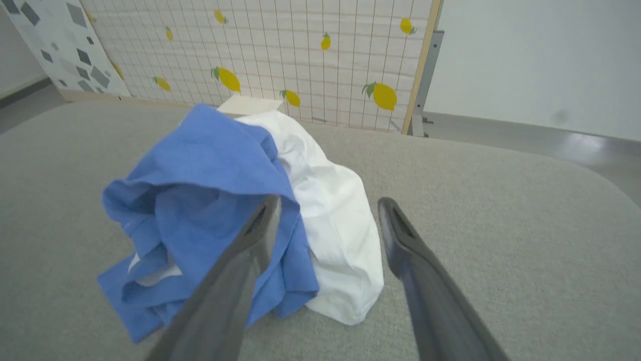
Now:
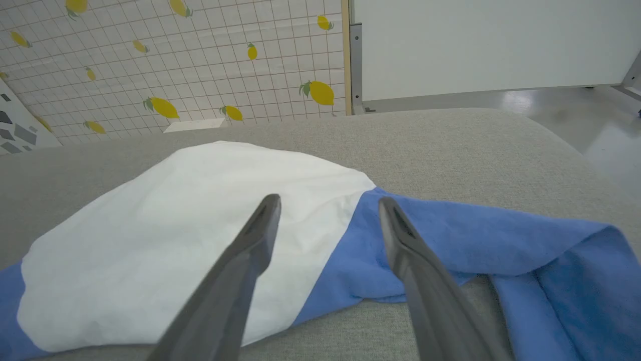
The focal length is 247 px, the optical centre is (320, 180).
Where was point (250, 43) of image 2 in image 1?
[326, 33]
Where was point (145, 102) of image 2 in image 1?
[212, 70]
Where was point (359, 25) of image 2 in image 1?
[441, 33]
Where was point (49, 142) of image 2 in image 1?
[120, 89]
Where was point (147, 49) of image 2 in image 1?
[226, 20]
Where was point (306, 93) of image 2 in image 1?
[369, 93]
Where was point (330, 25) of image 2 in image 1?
[413, 29]
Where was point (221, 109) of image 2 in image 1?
[281, 92]
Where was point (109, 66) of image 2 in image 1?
[188, 30]
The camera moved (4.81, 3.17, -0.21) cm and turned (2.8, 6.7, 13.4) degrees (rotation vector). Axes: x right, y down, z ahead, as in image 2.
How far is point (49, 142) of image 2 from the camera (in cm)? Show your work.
In image 1: (120, 89)
Lens distortion: too large to triangulate
Estimated depth ≈ 101.6 cm
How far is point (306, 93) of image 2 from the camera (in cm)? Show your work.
In image 1: (369, 93)
Lens distortion: small
Without the rotation = (369, 93) rotated by (-2.8, -6.7, -13.4) degrees = (320, 102)
Shift in x = 320 − 306 = 14 px
Pixels from centre = 320 − 320 = 0 px
Depth = (focal length × move right − pixels from centre × move ahead) / shift = (247 × 4.81 − 0 × (-0.21)) / 14 = (1188.07 − 0) / 14 = 1188.07 / 14 = 84.9 cm
